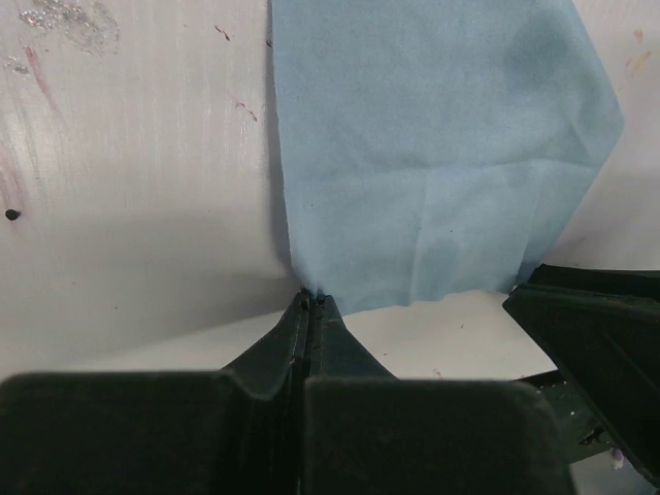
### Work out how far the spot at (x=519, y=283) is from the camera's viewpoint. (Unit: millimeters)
192

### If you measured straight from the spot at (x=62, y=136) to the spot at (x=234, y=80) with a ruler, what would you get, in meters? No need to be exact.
0.04

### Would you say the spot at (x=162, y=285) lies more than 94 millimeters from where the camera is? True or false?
true

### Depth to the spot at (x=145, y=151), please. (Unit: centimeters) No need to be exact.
11

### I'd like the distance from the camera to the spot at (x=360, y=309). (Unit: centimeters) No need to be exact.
17

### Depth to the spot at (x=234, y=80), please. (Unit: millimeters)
106

